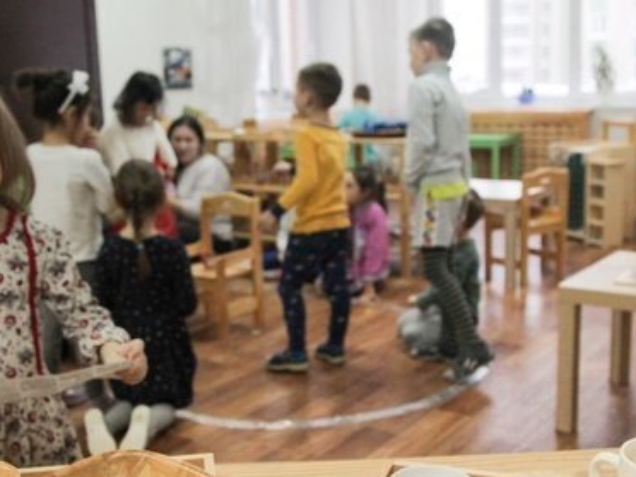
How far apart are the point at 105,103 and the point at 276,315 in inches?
90.8

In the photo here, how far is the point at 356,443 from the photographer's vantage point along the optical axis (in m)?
2.83

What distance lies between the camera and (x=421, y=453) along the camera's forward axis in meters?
2.72

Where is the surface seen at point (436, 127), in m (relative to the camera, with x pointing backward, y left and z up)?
(-3.25, -0.42, 0.39)

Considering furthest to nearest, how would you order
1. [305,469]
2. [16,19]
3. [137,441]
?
[16,19], [137,441], [305,469]

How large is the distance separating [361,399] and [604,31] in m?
5.62

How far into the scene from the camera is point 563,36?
8021mm

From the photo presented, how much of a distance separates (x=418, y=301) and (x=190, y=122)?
1668 mm

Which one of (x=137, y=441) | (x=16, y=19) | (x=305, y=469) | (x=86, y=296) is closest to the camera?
(x=305, y=469)

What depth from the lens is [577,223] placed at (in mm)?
6104

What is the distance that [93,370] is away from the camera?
1.23 meters

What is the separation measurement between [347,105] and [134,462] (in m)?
7.48

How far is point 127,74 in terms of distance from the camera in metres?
6.00

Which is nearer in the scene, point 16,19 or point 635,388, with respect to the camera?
point 635,388

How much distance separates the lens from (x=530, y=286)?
4778 millimetres

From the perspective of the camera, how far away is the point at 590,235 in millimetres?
5876

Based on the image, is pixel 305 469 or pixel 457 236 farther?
pixel 457 236

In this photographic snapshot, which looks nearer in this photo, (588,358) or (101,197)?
(101,197)

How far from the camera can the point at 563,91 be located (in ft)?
26.5

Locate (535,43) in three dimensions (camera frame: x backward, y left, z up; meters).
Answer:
(-8.19, -1.93, 1.72)

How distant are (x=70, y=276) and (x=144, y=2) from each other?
15.9 feet

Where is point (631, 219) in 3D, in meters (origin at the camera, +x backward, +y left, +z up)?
(-6.02, -2.04, 0.12)

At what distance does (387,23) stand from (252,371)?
5.38m
